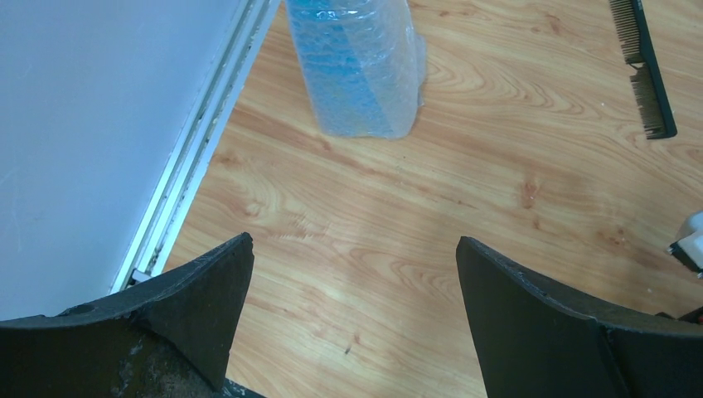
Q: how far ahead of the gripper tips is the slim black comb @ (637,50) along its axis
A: 26.4cm
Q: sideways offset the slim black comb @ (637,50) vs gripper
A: right: 28.3cm
